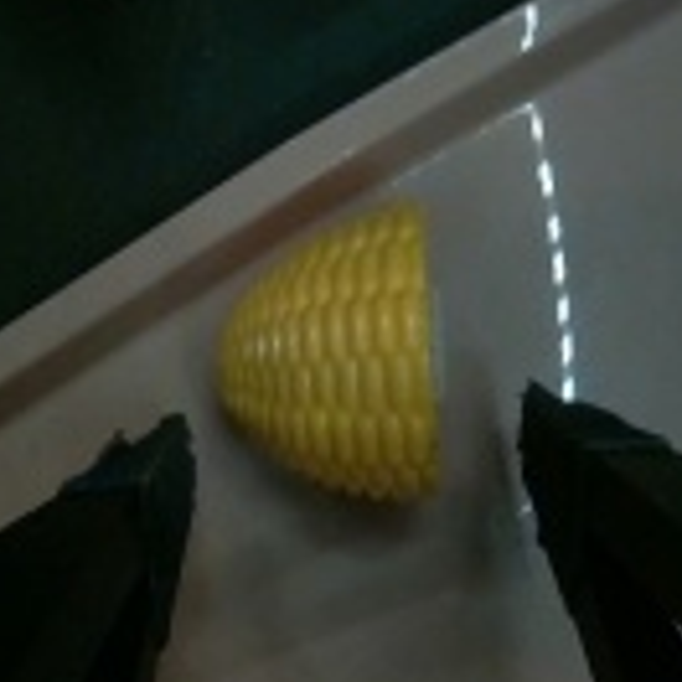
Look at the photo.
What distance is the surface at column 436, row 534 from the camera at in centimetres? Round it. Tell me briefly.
Close to 17 centimeters.

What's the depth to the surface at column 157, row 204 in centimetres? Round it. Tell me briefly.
Close to 16 centimeters.

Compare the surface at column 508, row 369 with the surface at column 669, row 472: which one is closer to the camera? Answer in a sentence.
The surface at column 669, row 472 is closer to the camera.

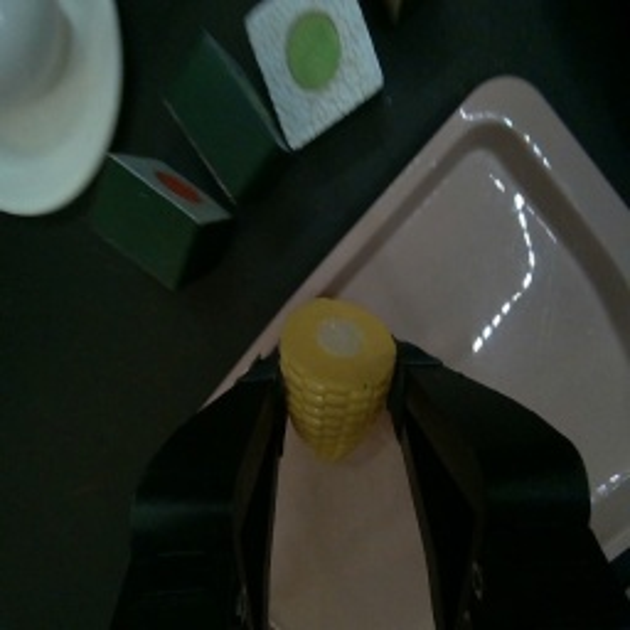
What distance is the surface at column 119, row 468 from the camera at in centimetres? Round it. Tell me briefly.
Close to 21 centimeters.

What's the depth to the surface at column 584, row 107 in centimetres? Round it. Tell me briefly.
Close to 16 centimeters.

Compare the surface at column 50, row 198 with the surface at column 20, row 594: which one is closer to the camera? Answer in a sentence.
The surface at column 50, row 198 is closer to the camera.

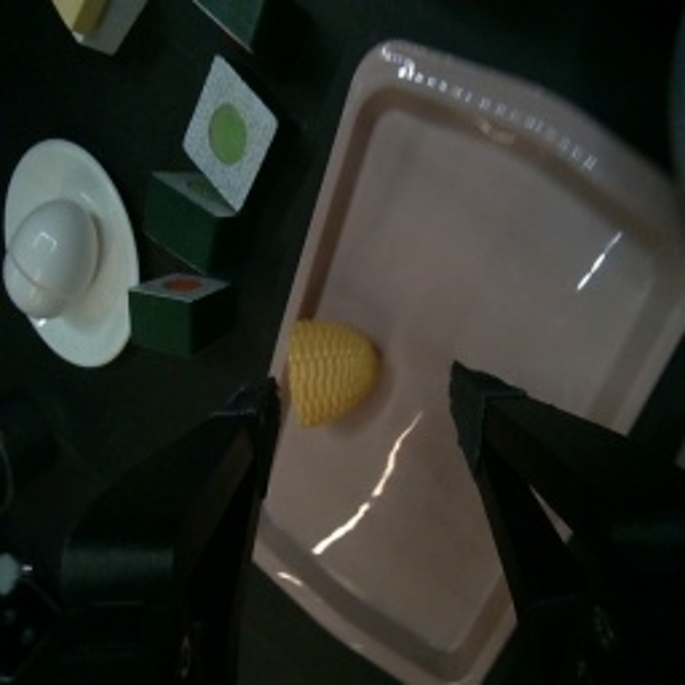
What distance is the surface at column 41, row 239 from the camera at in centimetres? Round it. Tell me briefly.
Close to 23 centimeters.

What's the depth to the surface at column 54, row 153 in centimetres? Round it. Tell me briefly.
Close to 24 centimeters.

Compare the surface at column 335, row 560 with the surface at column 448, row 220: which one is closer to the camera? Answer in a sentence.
The surface at column 448, row 220 is closer to the camera.

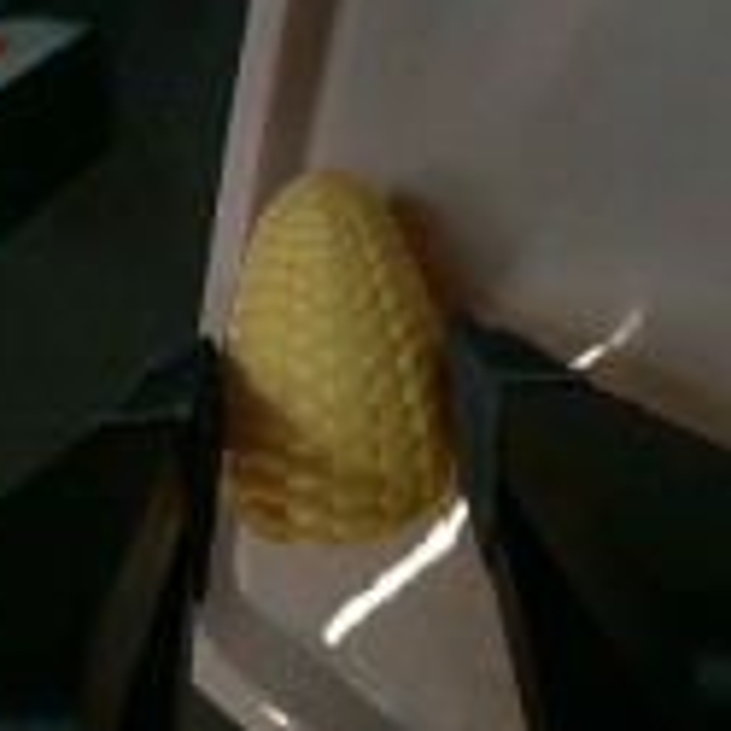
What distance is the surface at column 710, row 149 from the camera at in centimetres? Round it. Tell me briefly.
Close to 15 centimeters.

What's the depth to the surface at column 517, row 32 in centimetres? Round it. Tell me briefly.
Close to 15 centimeters.

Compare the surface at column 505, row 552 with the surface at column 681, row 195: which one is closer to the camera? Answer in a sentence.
The surface at column 505, row 552 is closer to the camera.

